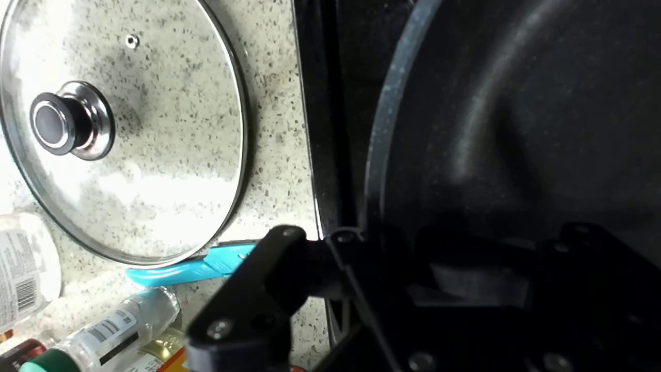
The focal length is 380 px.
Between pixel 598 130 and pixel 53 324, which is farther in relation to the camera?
pixel 53 324

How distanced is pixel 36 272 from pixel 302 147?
0.31 metres

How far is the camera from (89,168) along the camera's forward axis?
0.35m

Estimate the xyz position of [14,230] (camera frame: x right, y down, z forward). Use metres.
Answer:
(-0.303, 0.041, 0.361)

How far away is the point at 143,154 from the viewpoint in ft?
1.06

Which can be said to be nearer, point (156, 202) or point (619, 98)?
point (619, 98)

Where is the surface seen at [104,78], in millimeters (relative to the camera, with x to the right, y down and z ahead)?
(-191, -91, 318)

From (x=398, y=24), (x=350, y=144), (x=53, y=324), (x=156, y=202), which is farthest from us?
(x=53, y=324)

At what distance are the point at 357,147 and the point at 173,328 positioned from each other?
0.27 metres

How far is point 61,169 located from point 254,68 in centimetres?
23.0

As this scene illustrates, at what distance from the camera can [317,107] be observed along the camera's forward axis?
0.673 feet

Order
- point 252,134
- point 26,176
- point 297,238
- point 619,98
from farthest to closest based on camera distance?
point 26,176, point 252,134, point 619,98, point 297,238

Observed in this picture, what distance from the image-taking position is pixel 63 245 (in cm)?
38.6

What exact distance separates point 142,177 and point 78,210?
92 millimetres

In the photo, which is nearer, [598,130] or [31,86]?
[598,130]

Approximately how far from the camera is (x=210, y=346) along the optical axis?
8.2 cm

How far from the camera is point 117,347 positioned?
0.29m

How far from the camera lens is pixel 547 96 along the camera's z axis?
152mm

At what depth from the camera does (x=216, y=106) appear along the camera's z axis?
0.947 feet

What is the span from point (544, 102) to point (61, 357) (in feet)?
1.07

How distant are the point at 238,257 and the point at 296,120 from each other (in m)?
0.12

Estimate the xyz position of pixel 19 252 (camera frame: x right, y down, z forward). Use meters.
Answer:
(-0.297, 0.062, 0.358)

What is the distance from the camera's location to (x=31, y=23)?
329 millimetres
